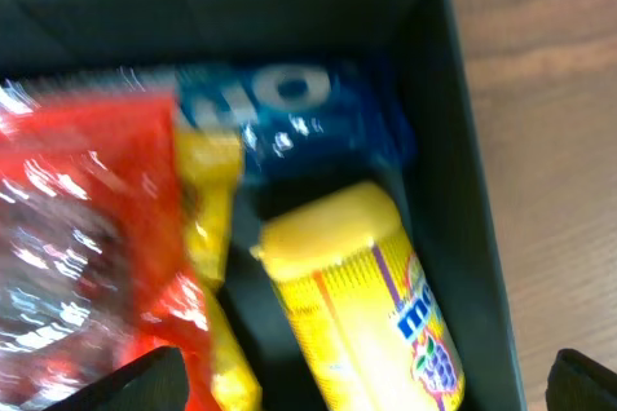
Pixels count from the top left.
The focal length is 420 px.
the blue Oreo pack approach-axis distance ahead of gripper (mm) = 87
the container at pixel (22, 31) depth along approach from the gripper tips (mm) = 55
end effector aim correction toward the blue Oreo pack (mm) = 18 left and 40 up
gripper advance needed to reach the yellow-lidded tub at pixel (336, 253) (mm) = 51
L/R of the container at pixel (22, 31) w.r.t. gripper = left
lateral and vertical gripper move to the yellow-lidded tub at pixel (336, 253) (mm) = 8 left and 0 up
